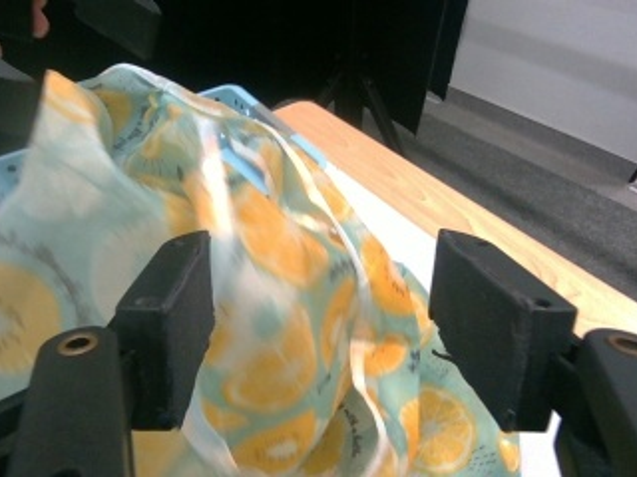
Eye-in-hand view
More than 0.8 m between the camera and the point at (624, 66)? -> Yes.
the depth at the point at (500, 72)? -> 1.7 m.
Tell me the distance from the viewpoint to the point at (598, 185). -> 1.5 m.
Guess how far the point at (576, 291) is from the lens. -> 0.4 m.
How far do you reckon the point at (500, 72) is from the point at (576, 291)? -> 1.5 m.
